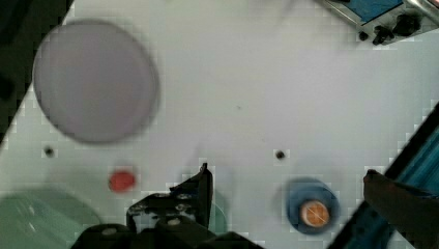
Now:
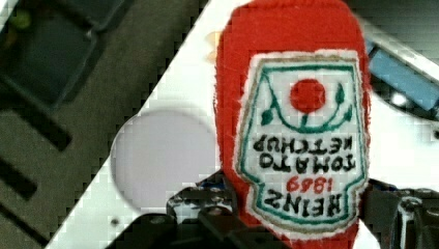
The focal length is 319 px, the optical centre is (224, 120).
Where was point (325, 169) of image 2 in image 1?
out of view
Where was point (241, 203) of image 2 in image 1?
moved
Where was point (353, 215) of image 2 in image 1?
moved
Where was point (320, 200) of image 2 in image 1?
out of view
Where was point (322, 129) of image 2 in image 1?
out of view
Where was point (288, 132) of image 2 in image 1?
out of view
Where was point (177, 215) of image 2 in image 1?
on the gripper
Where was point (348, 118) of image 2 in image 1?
out of view
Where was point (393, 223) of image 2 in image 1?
on the gripper
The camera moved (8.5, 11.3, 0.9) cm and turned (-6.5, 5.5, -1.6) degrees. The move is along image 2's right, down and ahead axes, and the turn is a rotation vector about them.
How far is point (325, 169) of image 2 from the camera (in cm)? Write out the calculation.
Match in image 1: out of view, so can't triangulate
Depth by eye ≈ 13.4 cm
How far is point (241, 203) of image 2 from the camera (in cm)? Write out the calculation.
Match in image 1: it moved, so can't triangulate
Depth by eye ≈ 13.3 cm
